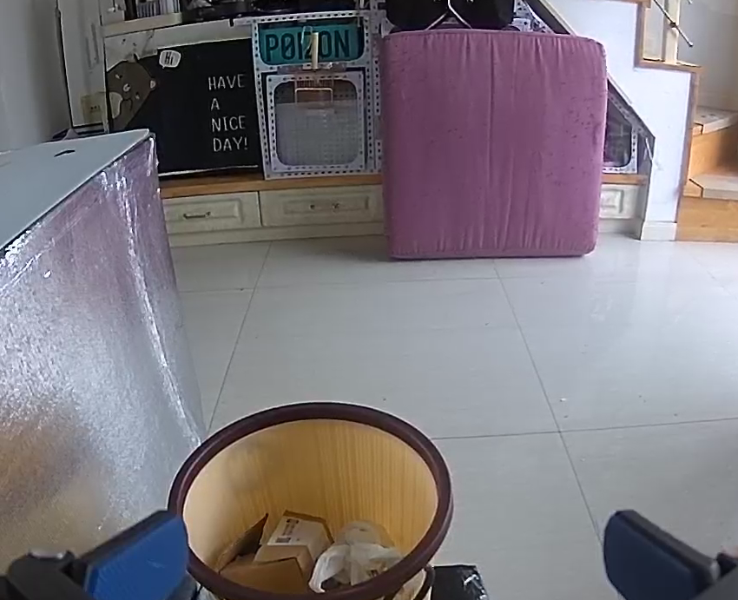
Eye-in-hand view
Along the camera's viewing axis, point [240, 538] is 0.60 m out.
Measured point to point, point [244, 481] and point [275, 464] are 0.04 m apart.
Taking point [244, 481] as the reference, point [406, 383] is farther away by 0.91 m.
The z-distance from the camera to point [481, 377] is 1.54 m.
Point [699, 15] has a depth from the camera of 2.28 m.
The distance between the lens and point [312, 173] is 2.23 m.
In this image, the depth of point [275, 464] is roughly 0.63 m.
